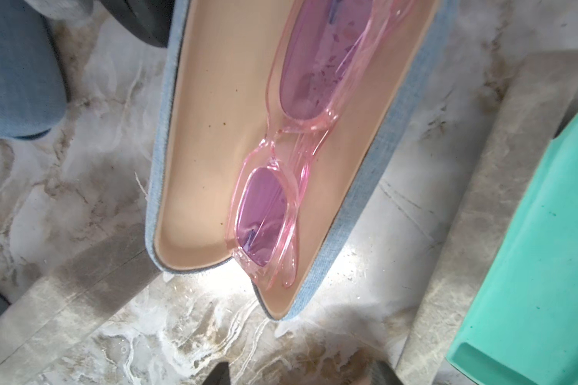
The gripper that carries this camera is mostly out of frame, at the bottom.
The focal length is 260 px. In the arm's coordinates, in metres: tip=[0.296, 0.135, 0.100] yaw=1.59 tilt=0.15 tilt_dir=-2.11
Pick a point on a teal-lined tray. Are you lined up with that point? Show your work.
Teal-lined tray: at (575, 299)
Spot straight below the gripper: (320, 258)
Gap right in the picture ≈ 0.141 m
Gap up in the picture ≈ -0.003 m
Picture right, in the arm's axes = (cos(yaw), sin(yaw)) = (cos(1.59), sin(1.59)) = (-0.019, 1.000)
Picture up, in the arm's axes = (-sin(yaw), cos(yaw)) = (-1.000, -0.019)
Move = gap right * picture right + gap up * picture up = 0.141 * (-0.019, 1.000) + (-0.003) * (-1.000, -0.019) = (0.000, 0.141) m
New position = tip + move = (0.296, 0.135) + (0.000, 0.141) = (0.296, 0.276) m
Distance to move = sqrt(0.000^2 + 0.141^2) = 0.141 m
Lined up (within 0.02 m)? 0.141 >= 0.02, so no
